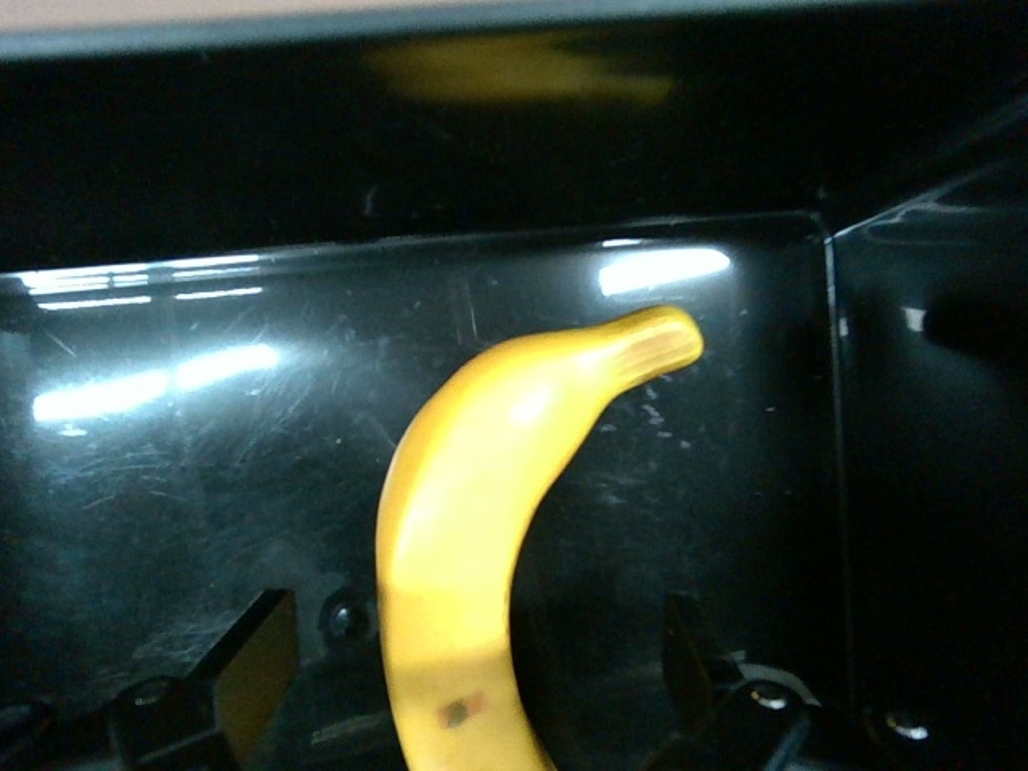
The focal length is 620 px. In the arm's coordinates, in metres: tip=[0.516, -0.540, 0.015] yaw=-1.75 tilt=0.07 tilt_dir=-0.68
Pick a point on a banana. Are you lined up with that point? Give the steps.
Banana: pixel (468, 548)
Where the gripper would land: (480, 627)
Error right in the image ~ -0.002 m
Error up in the image ~ 0.026 m
Image right, in the arm's axes = (cos(yaw), sin(yaw)) = (cos(-1.75), sin(-1.75)) = (-0.178, -0.984)
Image up, in the arm's axes = (-sin(yaw), cos(yaw)) = (0.984, -0.178)
Move = error right * image right + error up * image up = -0.002 * (-0.178, -0.984) + 0.026 * (0.984, -0.178) = (0.026, -0.003) m
Goal = tip + move = (0.516, -0.540) + (0.026, -0.003) = (0.542, -0.543) m
Distance to move = sqrt(0.026**2 + (-0.003)**2) = 0.026 m
Lined up (within 0.02 m)? 0.026 >= 0.02, so no
